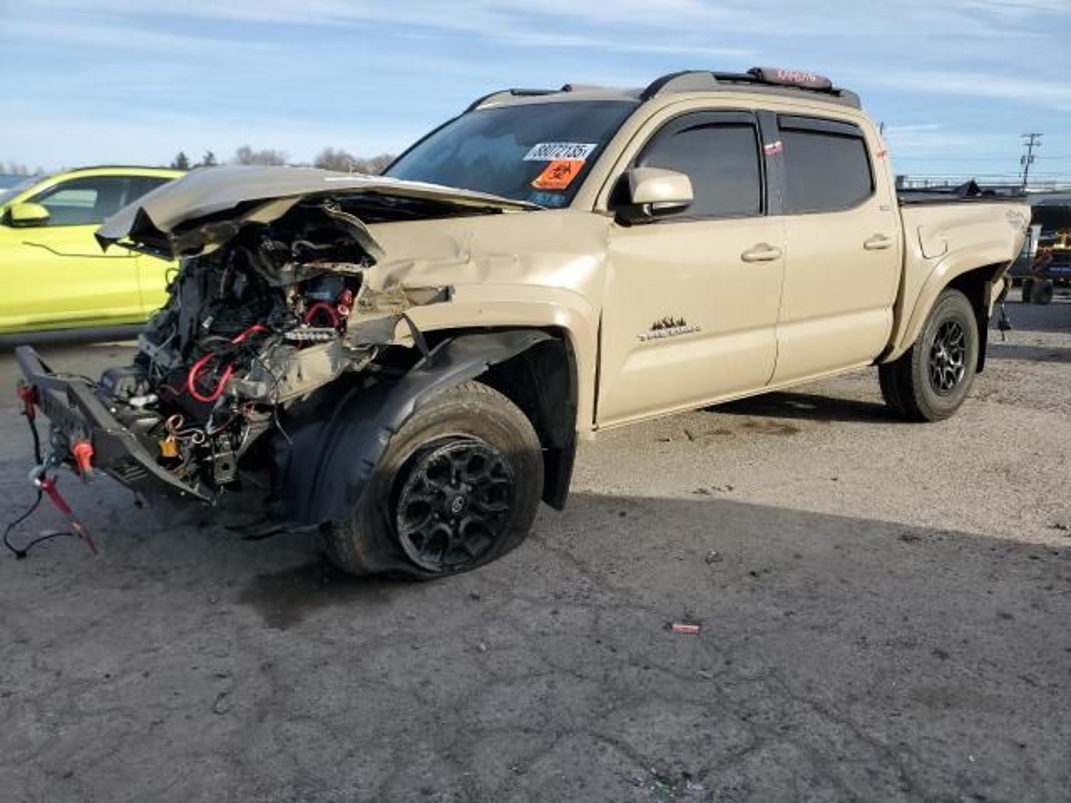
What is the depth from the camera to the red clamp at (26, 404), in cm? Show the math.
Edges: (25, 384), (28, 420)
Physical size across the view ≈ 13.7 cm
Apparent size = sqrt((28 - 25)^2 + (420 - 384)^2) = 36 px
Focal length ≈ 910 px
Depth = focal length * physical size / apparent size = 910 * 13.7 / 36 = 346.3 cm
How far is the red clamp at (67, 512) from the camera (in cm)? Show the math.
Edges: (49, 476), (94, 552)
Physical size across the view ≈ 32.8 cm
Apparent size = sqrt((94 - 49)^2 + (552 - 476)^2) = 88 px
Depth = focal length * physical size / apparent size = 910 * 32.8 / 88 = 339.2 cm
